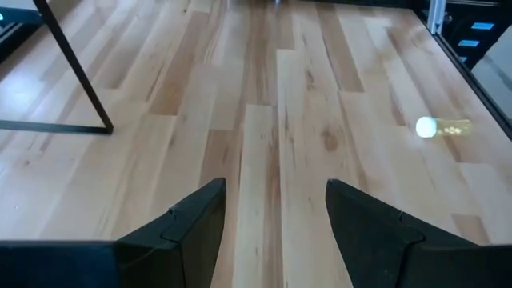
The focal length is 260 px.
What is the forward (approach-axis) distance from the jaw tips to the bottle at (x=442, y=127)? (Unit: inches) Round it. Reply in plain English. Counting only the direction the gripper points, the bottle at (x=442, y=127) is ahead of the jaw tips by 9 in.
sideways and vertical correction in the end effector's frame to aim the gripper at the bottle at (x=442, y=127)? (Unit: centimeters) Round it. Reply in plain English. The alignment correction needed for the bottle at (x=442, y=127) in the gripper's own frame is 24 cm to the right and 4 cm down.
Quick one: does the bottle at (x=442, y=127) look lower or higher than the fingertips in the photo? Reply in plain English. The bottle at (x=442, y=127) is higher in the photo.
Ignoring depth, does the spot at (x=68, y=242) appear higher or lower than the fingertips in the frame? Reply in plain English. The spot at (x=68, y=242) is lower in the frame.
